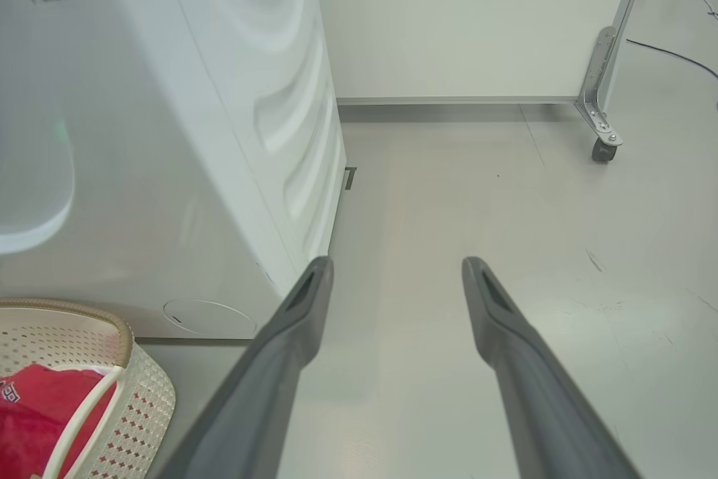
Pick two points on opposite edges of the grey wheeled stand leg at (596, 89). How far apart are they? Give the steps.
True span ~ 27.5 cm
Edge pixels: (595, 44), (600, 161)
Span in pixels = sqrt((600 - 595)**2 + (161 - 44)**2) = 117 px
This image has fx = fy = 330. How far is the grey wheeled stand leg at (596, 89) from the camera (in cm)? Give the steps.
Distance = focal length * true span / span in pixels = 330 * 27.5 / 117 = 77.6 cm
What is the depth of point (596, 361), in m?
0.461
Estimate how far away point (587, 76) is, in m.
0.789
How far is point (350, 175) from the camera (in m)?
0.804
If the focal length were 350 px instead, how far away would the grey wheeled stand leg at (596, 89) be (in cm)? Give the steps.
Distance = focal length * true span / span in pixels = 350 * 27.5 / 117 = 82.3 cm
